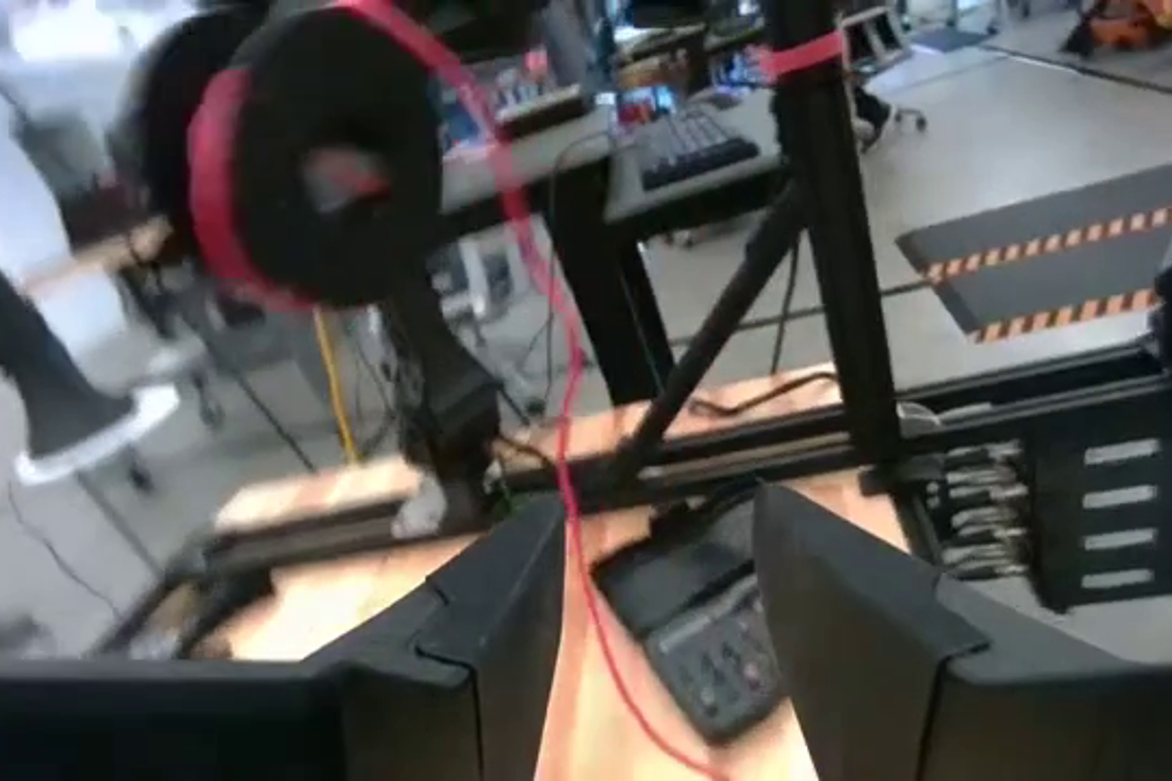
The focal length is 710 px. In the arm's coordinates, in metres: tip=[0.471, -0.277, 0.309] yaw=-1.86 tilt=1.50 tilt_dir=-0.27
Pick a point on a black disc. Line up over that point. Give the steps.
Black disc: pixel (187, 55)
Going straight down, the gripper lands: below the picture
Gap right in the picture ≈ -0.133 m
Gap up in the picture ≈ 0.182 m
Picture right, in the arm's axes = (cos(yaw), sin(yaw)) = (cos(-1.86), sin(-1.86)) = (-0.285, -0.958)
Picture up, in the arm's axes = (-sin(yaw), cos(yaw)) = (0.958, -0.285)
Move = gap right * picture right + gap up * picture up = -0.133 * (-0.285, -0.958) + 0.182 * (0.958, -0.285) = (0.212, 0.076) m
Goal = tip + move = (0.471, -0.277) + (0.212, 0.076) = (0.683, -0.201) m
Length of the move = sqrt(0.212^2 + 0.076^2) = 0.225 m
Lined up before the move (within 0.02 m)? 0.225 >= 0.02, so no
